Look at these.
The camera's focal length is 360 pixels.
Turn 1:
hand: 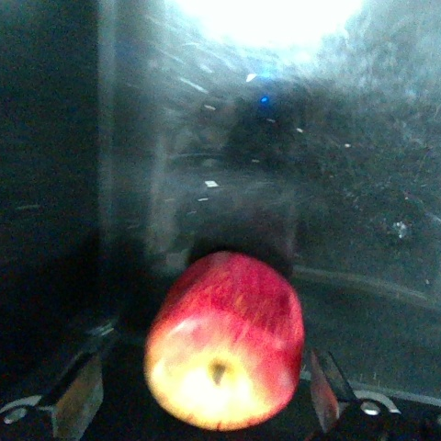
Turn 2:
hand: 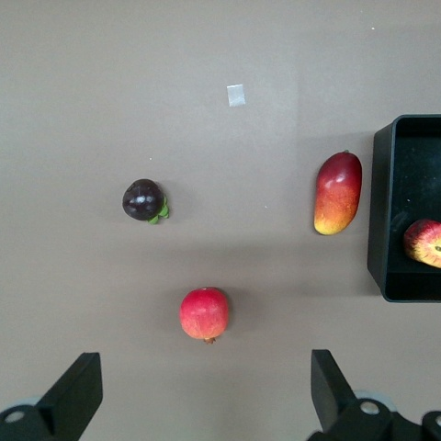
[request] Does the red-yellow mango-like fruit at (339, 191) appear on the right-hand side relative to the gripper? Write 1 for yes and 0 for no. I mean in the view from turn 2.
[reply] 1
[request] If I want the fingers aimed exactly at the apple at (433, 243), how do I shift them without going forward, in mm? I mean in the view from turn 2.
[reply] 290 right / 7 up
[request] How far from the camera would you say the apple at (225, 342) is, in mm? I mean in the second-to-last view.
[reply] 137
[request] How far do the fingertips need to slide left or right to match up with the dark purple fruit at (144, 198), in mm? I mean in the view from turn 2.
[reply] 114 left
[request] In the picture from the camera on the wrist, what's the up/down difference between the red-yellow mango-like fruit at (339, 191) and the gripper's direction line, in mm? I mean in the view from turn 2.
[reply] 79 up
